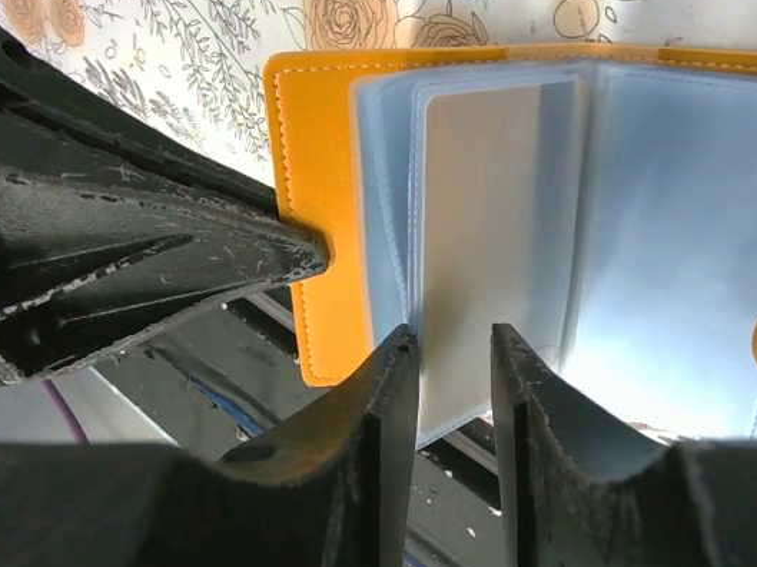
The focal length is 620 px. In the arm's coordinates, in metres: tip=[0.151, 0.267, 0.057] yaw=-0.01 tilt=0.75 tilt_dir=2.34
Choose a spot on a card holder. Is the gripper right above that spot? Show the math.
Card holder: pixel (640, 236)
Going straight down, the gripper lands at: (455, 337)
Error right in the picture ≈ 0.030 m
Error up in the picture ≈ 0.018 m
Picture right, in the arm's axes = (cos(yaw), sin(yaw)) = (cos(-0.01), sin(-0.01)) = (1.000, -0.010)
Picture up, in the arm's axes = (-sin(yaw), cos(yaw)) = (0.010, 1.000)
Move = error right × picture right + error up × picture up = 0.030 × (1.000, -0.010) + 0.018 × (0.010, 1.000) = (0.030, 0.018) m
Target = tip + move = (0.151, 0.267) + (0.030, 0.018) = (0.181, 0.285) m
Distance to move = √(0.030² + 0.018²) = 0.035 m
Lined up (within 0.02 m)? 0.035 ≥ 0.02, so no
